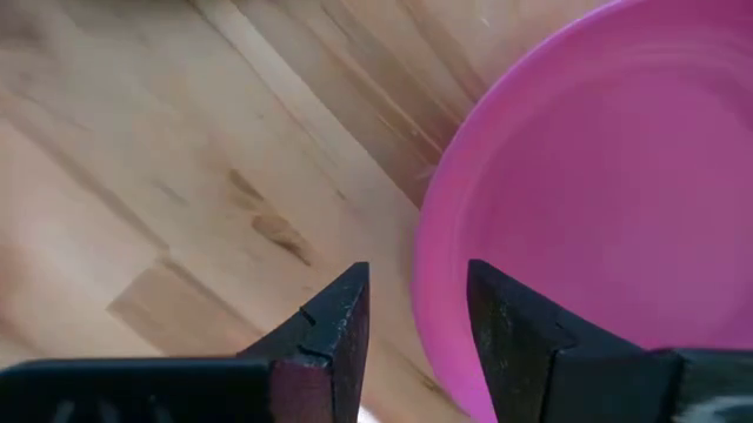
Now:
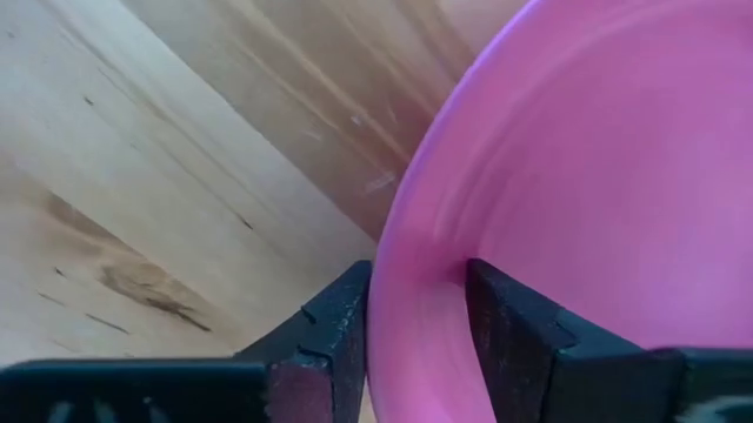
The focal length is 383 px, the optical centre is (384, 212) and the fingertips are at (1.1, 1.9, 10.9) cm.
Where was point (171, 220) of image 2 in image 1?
[297, 190]
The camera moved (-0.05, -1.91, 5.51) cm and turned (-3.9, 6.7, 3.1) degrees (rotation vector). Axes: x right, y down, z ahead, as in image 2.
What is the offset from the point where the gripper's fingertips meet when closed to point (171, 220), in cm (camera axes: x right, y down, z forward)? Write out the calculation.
Same point in image 1: (297, 190)
Lens distortion: small
Without the rotation = (297, 190) rotated by (3.9, -6.7, -3.1) degrees = (246, 169)
Parallax in x = 246 − 171 = 75 px
Pixels from centre = 246 − 384 = -138 px
Depth = (focal length × move right − pixels from centre × move ahead) / parallax = (383 × (-0.05) − (-138) × 5.51) / 75 = (-19.15 − (-760.38)) / 75 = 741.23 / 75 = 9.9 cm
Right of the camera = (x − centre x) × depth / focal length = (171 − 384) × 9.9 / 383 = -5.5 cm
Down from the camera = (y − centre y) × depth / focal length = (220 − 212) × 9.9 / 383 = 0.2 cm
From the fingertips = (right, down, depth) − fingertips = (-5.5, 0.2, 9.9) − (1.1, 1.9, 10.9) = (-6.6, -1.7, -1.0) cm
Would closing now pinch that exact spot? no
